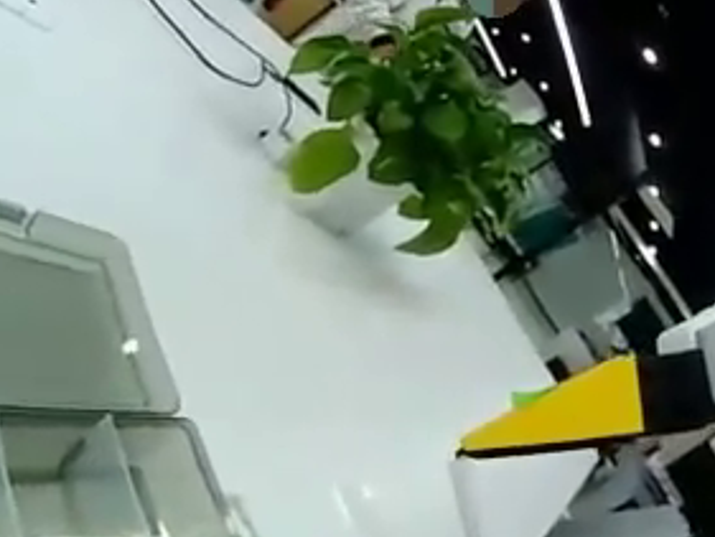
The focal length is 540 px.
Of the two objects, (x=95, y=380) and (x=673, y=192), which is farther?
(x=673, y=192)

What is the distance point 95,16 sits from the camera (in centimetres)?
47.5

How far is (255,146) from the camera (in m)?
0.67

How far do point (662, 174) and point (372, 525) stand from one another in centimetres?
540.6

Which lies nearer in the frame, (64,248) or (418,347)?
(64,248)

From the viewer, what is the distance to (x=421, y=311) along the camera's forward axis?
2.766ft

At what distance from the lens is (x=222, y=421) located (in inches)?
12.75

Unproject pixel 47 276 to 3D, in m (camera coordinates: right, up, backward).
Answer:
(-0.161, 0.002, -0.242)

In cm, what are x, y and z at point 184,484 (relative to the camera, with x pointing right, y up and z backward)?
(-8.5, -9.5, -22.6)

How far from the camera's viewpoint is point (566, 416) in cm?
11.9

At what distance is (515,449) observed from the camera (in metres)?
0.12

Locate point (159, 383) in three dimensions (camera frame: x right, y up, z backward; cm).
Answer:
(-10.1, -5.3, -25.1)

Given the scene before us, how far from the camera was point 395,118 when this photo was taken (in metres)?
0.61

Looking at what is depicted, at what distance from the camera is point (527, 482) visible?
74.3 cm

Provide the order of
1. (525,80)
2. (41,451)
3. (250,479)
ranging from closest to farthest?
(41,451), (250,479), (525,80)

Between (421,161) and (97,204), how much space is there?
1.280 ft

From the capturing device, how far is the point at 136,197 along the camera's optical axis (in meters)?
0.39

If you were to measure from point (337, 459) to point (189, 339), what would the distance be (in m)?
0.15

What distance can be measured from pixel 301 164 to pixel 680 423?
55.2cm

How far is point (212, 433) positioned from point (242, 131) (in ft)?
1.46

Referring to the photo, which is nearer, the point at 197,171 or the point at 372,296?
the point at 197,171

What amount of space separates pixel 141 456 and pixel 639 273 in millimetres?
5718

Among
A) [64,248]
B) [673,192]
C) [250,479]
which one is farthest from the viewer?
[673,192]
